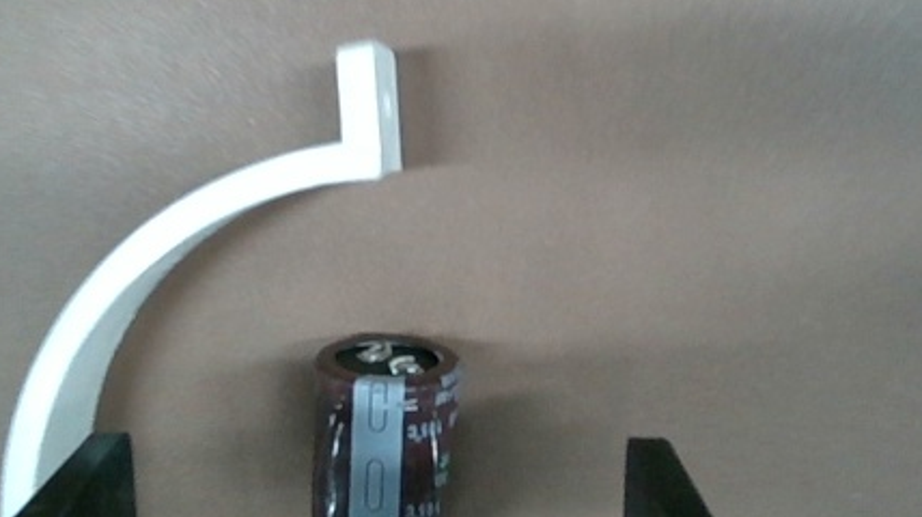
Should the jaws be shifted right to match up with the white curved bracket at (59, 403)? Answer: no
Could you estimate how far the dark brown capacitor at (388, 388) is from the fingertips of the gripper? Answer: 2.3 cm
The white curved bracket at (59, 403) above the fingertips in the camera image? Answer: yes
